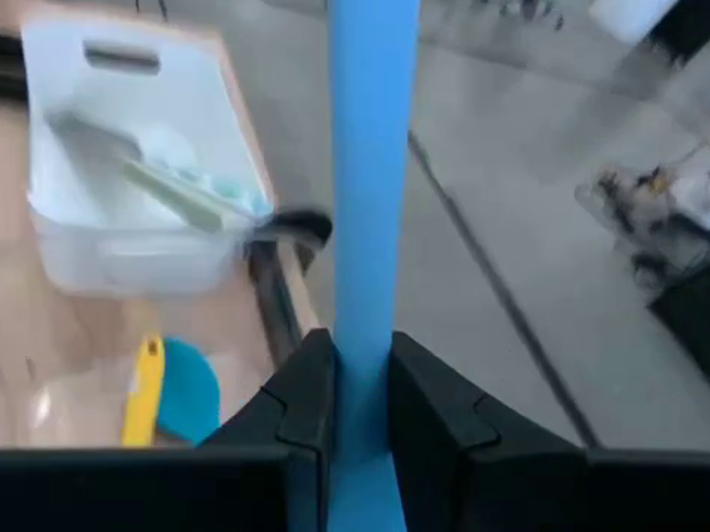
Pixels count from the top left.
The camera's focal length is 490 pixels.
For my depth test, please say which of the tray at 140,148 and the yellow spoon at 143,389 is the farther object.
Looks like the tray.
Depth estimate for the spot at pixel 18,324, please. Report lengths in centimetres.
27.6 cm or so.
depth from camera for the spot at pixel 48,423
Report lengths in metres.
Close to 0.252 m.
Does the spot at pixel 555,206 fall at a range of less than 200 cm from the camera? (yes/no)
no
